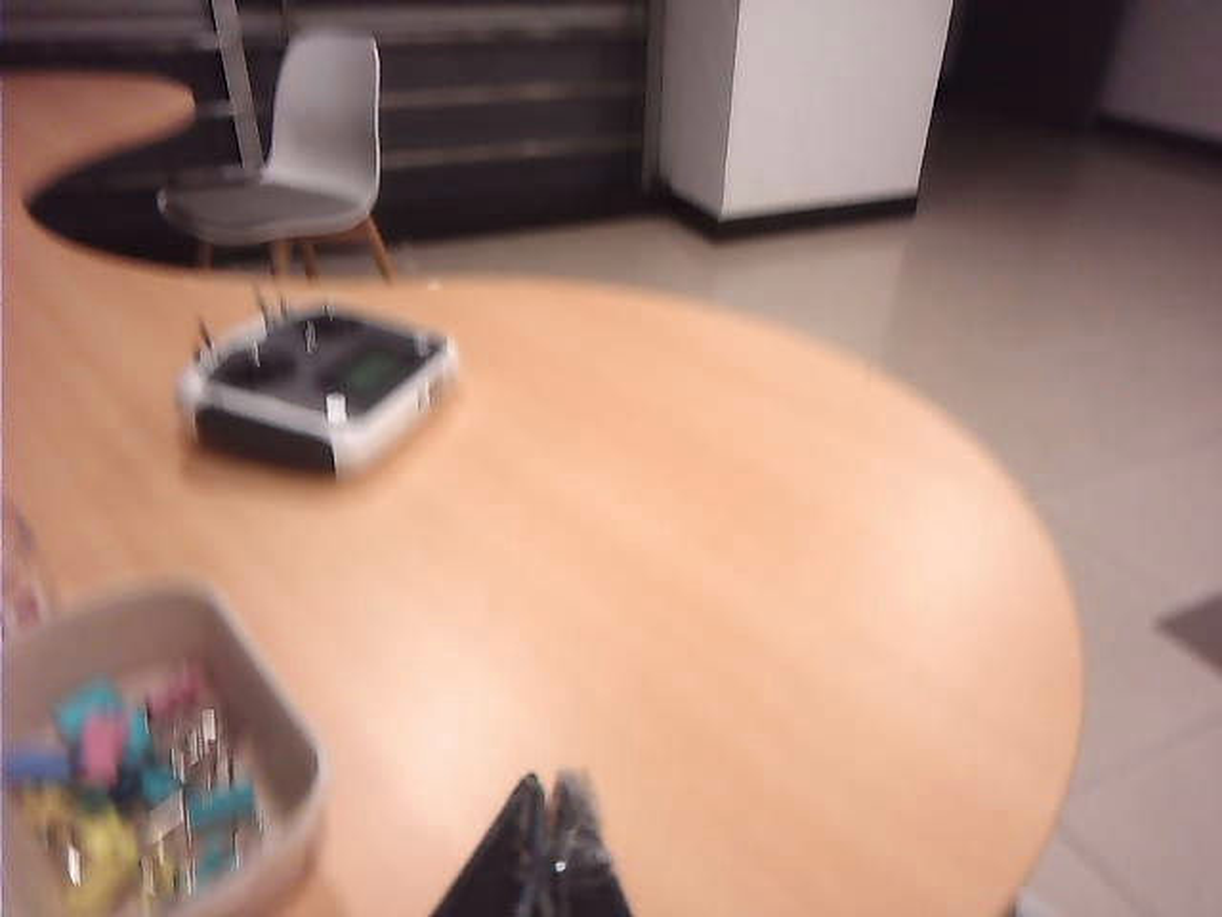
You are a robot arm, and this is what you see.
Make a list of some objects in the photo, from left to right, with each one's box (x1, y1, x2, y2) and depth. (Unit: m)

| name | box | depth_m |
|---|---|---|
| colorful clip | [2, 745, 71, 787] | 0.347 |
| beige plastic container | [4, 583, 327, 917] | 0.418 |
| colorful clip | [53, 678, 124, 745] | 0.398 |
| colorful clip | [67, 808, 139, 915] | 0.337 |
| colorful clip | [80, 713, 128, 789] | 0.372 |
| colorful clip | [122, 709, 153, 768] | 0.377 |
| colorful clip | [141, 766, 179, 806] | 0.366 |
| colorful clip | [147, 665, 206, 720] | 0.414 |
| white chair | [158, 31, 391, 279] | 2.305 |
| colorful clip | [187, 783, 256, 831] | 0.362 |
| colorful clip | [195, 837, 237, 886] | 0.344 |

